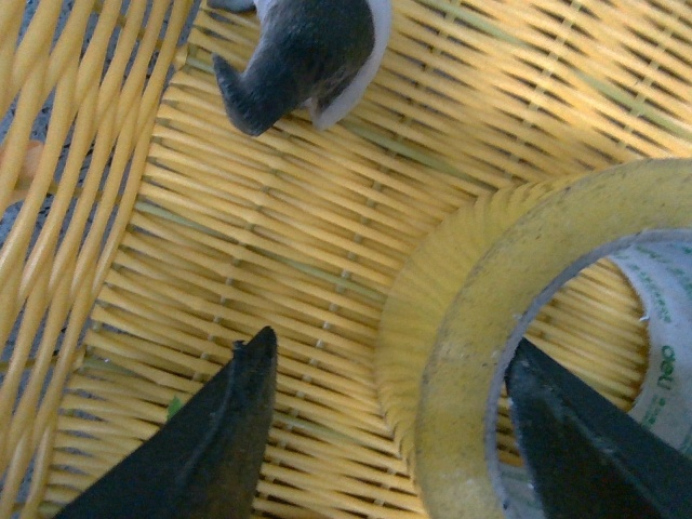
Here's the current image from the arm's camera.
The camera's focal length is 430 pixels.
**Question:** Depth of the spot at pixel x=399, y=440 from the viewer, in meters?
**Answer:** ~0.103 m

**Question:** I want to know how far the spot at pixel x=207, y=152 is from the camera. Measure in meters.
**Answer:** ~0.121 m

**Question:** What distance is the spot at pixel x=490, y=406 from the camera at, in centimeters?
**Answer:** ~8.4 cm

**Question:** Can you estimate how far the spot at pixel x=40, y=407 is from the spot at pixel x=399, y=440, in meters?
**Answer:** ~0.094 m

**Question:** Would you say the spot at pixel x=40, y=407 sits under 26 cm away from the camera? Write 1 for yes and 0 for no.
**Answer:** 1

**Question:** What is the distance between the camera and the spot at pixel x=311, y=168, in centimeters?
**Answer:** ~12.6 cm

